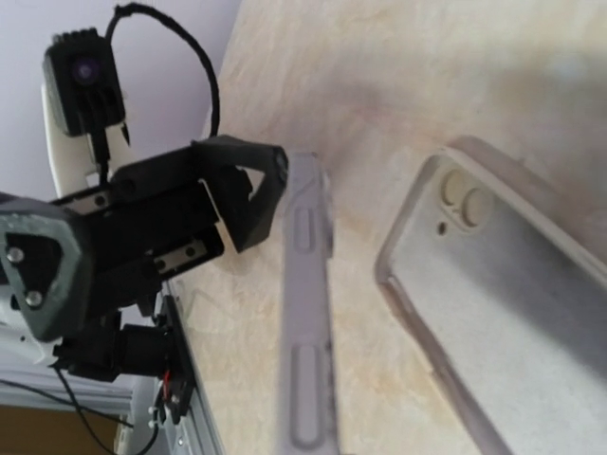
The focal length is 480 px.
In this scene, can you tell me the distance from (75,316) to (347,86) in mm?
217

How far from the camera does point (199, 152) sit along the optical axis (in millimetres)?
265

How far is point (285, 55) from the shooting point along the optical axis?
43.0 centimetres

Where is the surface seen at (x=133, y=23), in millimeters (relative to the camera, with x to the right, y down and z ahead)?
(-231, -286, 626)

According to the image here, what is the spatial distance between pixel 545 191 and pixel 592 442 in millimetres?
86

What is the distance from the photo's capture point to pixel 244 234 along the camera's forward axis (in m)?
0.260

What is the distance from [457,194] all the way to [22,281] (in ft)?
0.638

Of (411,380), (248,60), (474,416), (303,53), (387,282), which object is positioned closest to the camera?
(474,416)

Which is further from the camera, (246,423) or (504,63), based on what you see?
(246,423)

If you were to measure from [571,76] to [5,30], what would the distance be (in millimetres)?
680

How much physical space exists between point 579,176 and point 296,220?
0.110 m

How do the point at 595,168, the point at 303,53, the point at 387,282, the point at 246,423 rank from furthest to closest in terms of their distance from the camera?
the point at 303,53
the point at 246,423
the point at 387,282
the point at 595,168

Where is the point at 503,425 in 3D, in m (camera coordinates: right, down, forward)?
(0.073, 0.071, 0.158)

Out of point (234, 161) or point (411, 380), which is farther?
point (234, 161)

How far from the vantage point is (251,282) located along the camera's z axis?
0.399 metres

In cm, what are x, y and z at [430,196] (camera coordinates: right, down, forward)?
(6.0, -1.4, 21.8)

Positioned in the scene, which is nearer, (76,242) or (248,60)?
(76,242)

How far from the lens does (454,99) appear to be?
21.4cm

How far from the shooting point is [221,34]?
676mm

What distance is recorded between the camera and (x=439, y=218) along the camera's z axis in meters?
0.210

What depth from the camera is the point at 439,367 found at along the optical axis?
192 mm

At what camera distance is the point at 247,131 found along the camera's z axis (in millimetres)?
486

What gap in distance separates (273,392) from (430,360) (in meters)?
0.158
